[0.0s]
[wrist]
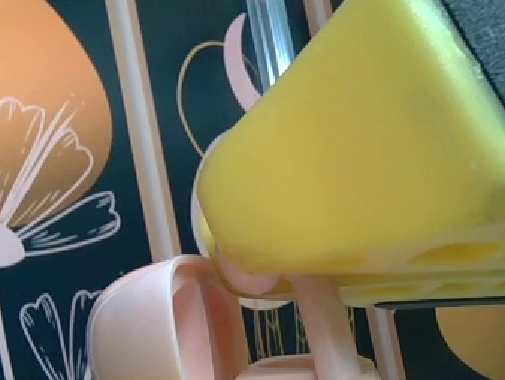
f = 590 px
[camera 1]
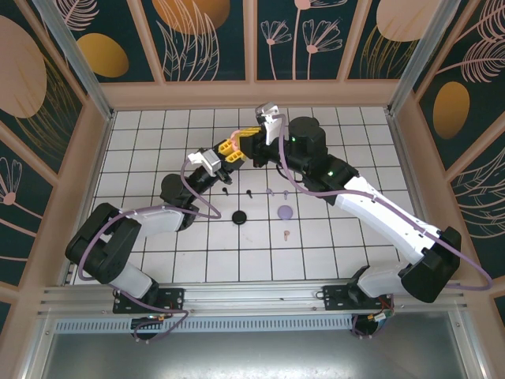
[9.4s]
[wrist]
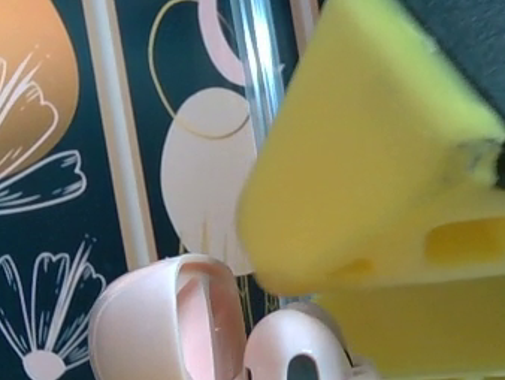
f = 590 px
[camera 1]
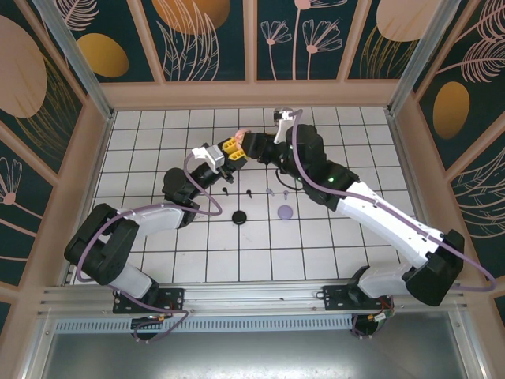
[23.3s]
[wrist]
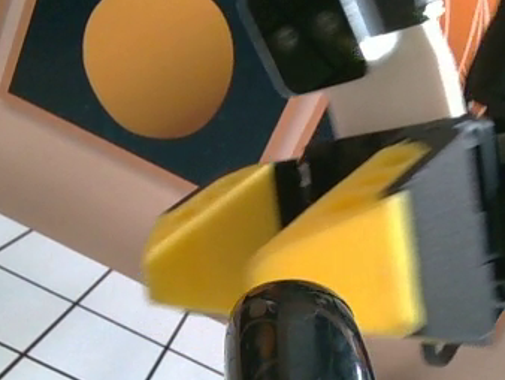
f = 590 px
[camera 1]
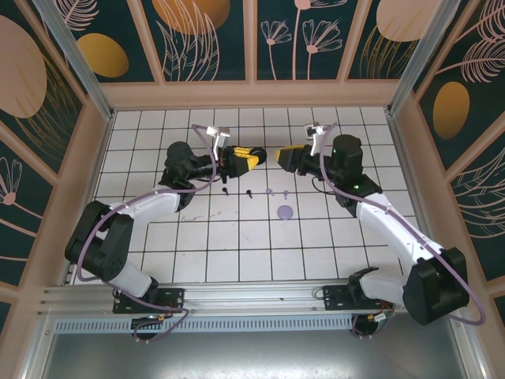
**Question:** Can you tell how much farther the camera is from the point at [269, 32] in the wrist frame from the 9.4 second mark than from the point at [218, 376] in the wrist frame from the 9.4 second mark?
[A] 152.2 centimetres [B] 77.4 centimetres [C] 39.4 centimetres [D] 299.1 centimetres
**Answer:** B

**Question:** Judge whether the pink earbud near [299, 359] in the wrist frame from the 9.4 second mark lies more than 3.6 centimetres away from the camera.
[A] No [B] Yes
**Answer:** B

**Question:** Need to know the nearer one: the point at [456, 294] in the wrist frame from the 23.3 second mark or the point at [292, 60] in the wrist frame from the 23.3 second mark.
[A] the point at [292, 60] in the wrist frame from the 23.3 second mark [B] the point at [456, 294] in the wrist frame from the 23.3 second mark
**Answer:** B

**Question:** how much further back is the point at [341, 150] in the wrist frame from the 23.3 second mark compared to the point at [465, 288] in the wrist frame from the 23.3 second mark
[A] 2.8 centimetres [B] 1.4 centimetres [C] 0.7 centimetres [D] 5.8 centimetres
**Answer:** D

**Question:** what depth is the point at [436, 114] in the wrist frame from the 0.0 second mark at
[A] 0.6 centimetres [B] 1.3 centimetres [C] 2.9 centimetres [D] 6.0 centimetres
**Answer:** D

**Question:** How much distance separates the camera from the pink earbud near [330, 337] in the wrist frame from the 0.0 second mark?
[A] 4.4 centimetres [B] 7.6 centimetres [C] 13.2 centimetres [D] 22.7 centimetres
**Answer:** B

